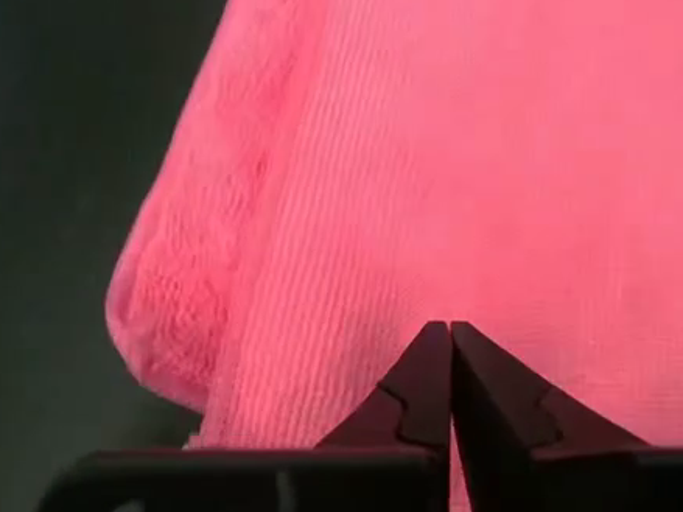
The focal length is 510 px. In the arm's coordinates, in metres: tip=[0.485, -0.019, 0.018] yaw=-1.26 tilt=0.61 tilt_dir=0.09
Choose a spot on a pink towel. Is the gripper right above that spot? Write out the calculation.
Pink towel: pixel (481, 148)
Where the gripper would land: (430, 354)
Gap right in the image ≈ 0.014 m
Gap up in the image ≈ 0.056 m
Image right, in the arm's axes = (cos(yaw), sin(yaw)) = (cos(-1.26), sin(-1.26)) = (0.306, -0.952)
Image up, in the arm's axes = (-sin(yaw), cos(yaw)) = (0.952, 0.306)
Move = gap right × image right + gap up × image up = 0.014 × (0.306, -0.952) + 0.056 × (0.952, 0.306) = (0.058, 0.004) m
New position = tip + move = (0.485, -0.019) + (0.058, 0.004) = (0.543, -0.015) m
Length of the move = √(0.058² + 0.004²) = 0.058 m
Lined up (within 0.02 m)? 0.058 ≥ 0.02, so no
